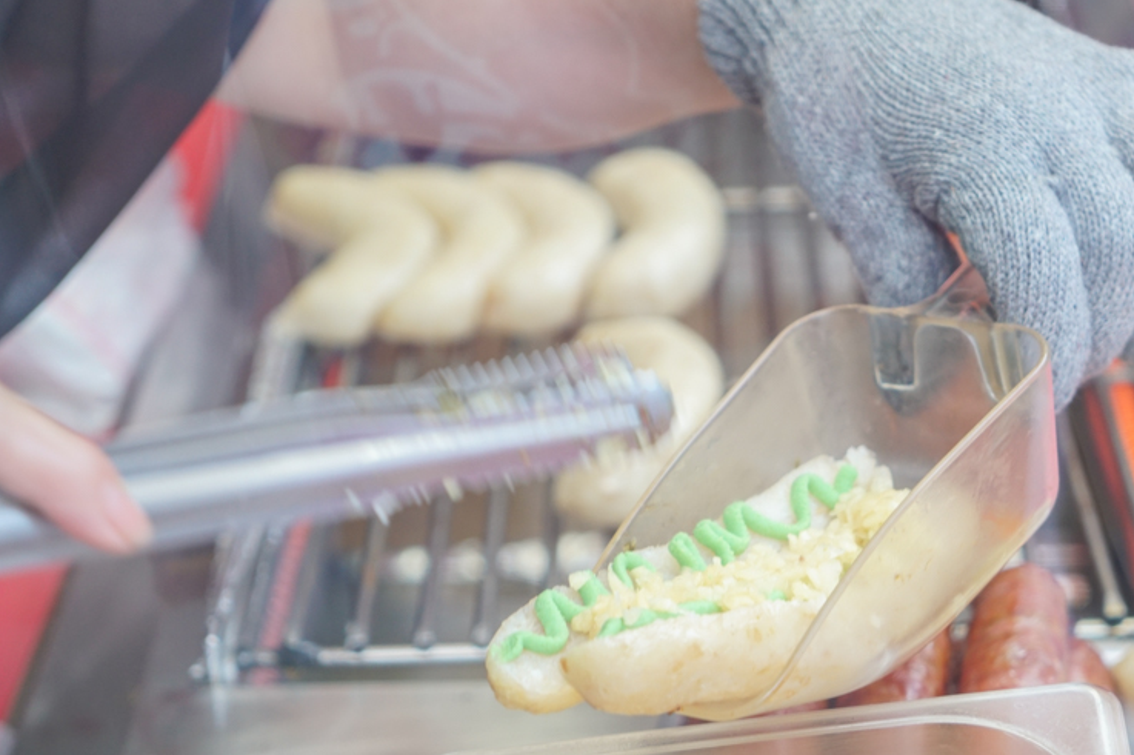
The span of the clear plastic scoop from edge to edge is 3.2 inches.
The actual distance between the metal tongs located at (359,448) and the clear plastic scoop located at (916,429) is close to 5.9 inches.
